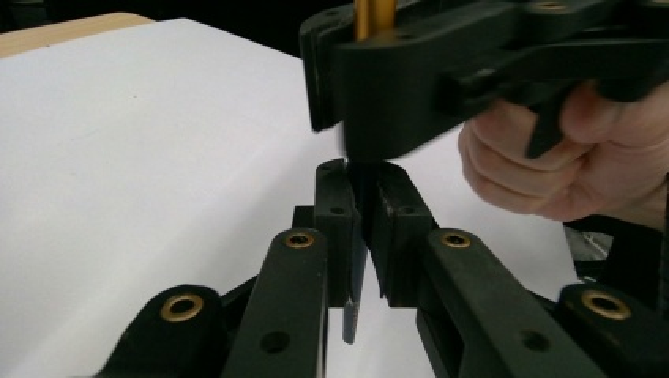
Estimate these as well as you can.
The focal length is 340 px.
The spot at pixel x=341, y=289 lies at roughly 8.5 cm from the camera.
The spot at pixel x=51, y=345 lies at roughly 14.3 cm from the camera.
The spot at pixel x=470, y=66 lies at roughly 7.1 cm from the camera.
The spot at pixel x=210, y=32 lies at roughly 44.5 cm from the camera.
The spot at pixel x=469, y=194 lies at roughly 30.3 cm from the camera.
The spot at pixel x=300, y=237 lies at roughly 7.5 cm from the camera.
